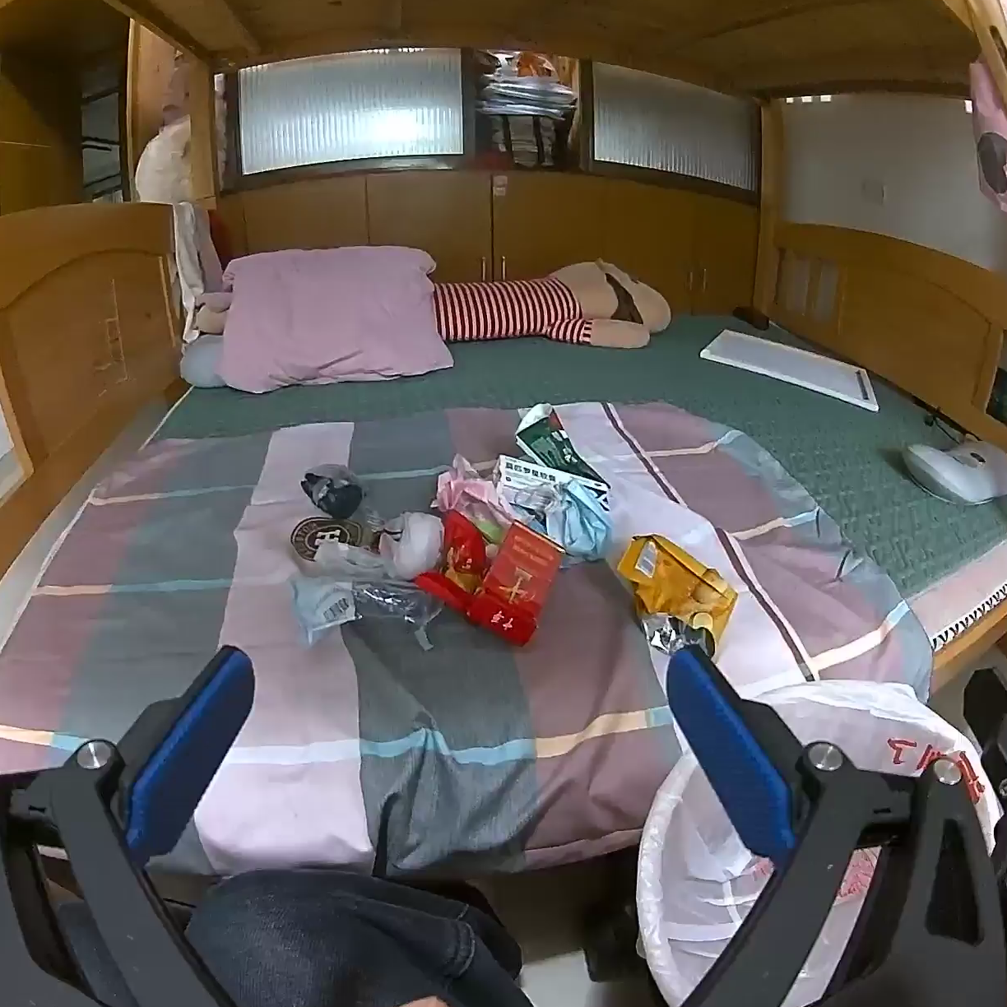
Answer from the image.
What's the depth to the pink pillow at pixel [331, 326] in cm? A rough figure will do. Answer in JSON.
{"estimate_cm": 100}
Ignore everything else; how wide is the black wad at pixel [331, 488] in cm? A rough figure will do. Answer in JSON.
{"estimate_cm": 8}
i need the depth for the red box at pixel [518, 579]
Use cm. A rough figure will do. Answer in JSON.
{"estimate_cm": 43}
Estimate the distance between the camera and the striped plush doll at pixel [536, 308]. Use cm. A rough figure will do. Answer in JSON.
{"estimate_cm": 121}
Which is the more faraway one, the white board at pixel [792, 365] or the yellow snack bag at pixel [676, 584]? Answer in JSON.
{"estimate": "white board"}
